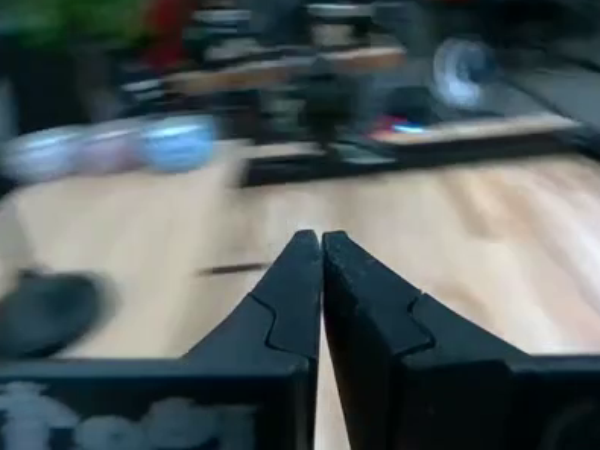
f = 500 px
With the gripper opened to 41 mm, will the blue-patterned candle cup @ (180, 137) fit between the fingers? No
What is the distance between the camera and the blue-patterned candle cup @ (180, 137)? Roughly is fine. Its depth is about 430 mm.
